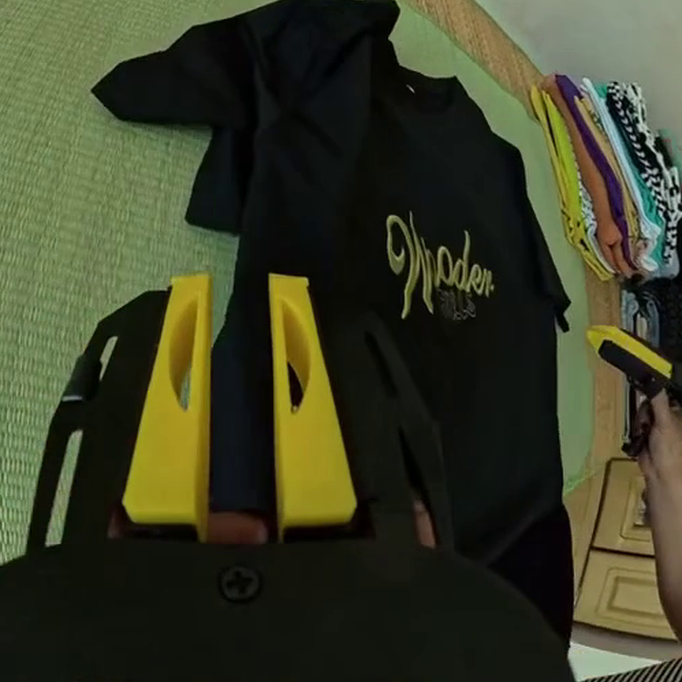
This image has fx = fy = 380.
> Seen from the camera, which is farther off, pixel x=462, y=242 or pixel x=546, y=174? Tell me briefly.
pixel x=546, y=174
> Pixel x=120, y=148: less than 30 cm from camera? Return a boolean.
True
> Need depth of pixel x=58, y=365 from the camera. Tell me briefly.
Roughly 18.2 cm.
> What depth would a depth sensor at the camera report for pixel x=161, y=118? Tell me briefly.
21.6 cm from the camera.
